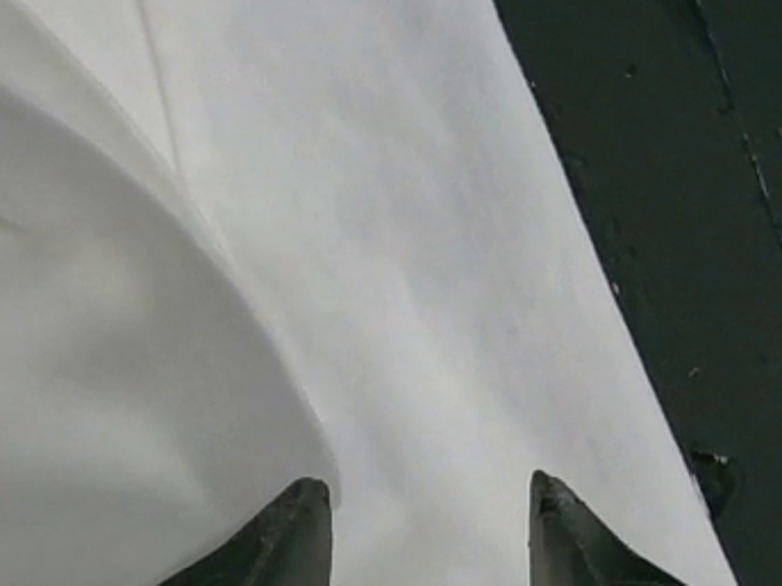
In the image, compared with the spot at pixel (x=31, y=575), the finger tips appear higher.
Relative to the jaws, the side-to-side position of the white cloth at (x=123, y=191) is 5.8 cm left.
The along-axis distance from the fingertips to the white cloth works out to 5.4 cm.
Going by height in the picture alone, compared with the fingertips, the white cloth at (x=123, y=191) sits higher.
